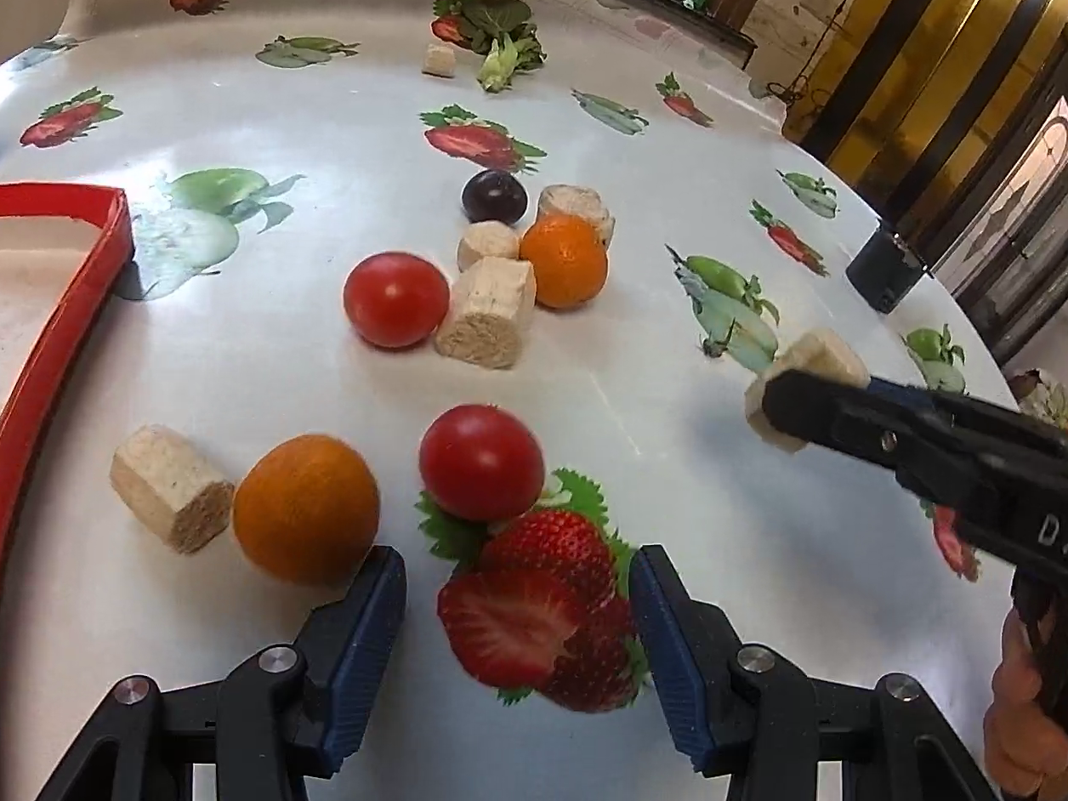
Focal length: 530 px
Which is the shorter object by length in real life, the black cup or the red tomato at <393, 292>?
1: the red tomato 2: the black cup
1
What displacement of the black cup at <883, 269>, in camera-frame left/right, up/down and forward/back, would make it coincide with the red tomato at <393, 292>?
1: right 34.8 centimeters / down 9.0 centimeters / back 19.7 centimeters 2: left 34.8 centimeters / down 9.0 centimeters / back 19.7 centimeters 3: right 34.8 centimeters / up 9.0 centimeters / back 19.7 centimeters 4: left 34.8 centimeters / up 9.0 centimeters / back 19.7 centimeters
2
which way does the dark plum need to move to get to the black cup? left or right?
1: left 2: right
2
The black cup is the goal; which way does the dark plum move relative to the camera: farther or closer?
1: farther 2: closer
1
